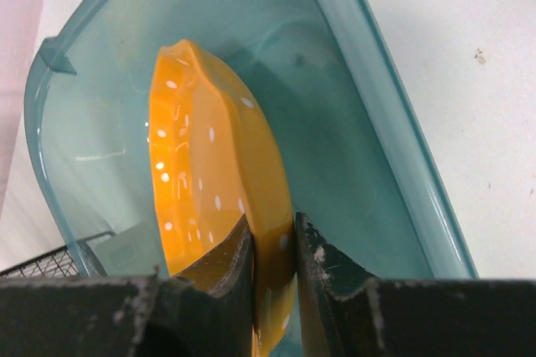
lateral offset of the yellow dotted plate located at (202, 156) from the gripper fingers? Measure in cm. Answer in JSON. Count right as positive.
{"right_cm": -5}

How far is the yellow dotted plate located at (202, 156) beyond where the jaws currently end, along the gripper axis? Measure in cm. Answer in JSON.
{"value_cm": 6}

